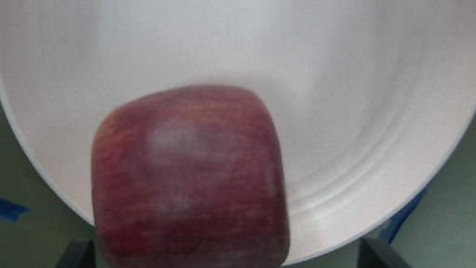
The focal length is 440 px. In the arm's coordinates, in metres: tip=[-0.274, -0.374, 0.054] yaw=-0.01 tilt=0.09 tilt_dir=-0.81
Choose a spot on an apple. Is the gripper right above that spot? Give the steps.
Apple: at (189, 190)
Going straight down, the gripper lands at: (224, 252)
Error right in the image ~ -0.012 m
Error up in the image ~ 0.030 m
Image right, in the arm's axes = (cos(yaw), sin(yaw)) = (cos(-0.01), sin(-0.01)) = (1.000, -0.010)
Image up, in the arm's axes = (-sin(yaw), cos(yaw)) = (0.010, 1.000)
Move = error right * image right + error up * image up = -0.012 * (1.000, -0.010) + 0.030 * (0.010, 1.000) = (-0.012, 0.030) m
Goal = tip + move = (-0.274, -0.374) + (-0.012, 0.030) = (-0.286, -0.344) m
Length of the move = sqrt((-0.012)**2 + 0.030**2) = 0.032 m
Lined up (within 0.02 m)? 0.032 >= 0.02, so no
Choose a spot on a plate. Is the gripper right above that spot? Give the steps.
Plate: at (348, 24)
Going straight down, the gripper lands at: (224, 252)
Error right in the image ~ 0.060 m
Error up in the image ~ 0.079 m
Image right, in the arm's axes = (cos(yaw), sin(yaw)) = (cos(-0.01), sin(-0.01)) = (1.000, -0.010)
Image up, in the arm's axes = (-sin(yaw), cos(yaw)) = (0.010, 1.000)
Move = error right * image right + error up * image up = 0.060 * (1.000, -0.010) + 0.079 * (0.010, 1.000) = (0.061, 0.078) m
Goal = tip + move = (-0.274, -0.374) + (0.061, 0.078) = (-0.213, -0.296) m
Length of the move = sqrt(0.061**2 + 0.078**2) = 0.099 m
Lined up (within 0.02 m)? 0.099 >= 0.02, so no
